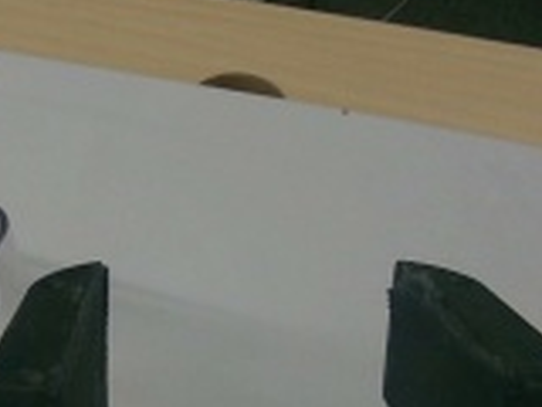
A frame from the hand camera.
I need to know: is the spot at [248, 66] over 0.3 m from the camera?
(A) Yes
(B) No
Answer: A
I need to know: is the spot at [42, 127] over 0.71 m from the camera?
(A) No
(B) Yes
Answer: A
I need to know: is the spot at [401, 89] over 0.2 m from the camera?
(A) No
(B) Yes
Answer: B
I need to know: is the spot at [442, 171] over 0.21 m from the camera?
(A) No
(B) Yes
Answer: B
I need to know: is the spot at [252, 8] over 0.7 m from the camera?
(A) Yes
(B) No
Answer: B
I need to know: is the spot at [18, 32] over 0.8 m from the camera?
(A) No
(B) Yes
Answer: A
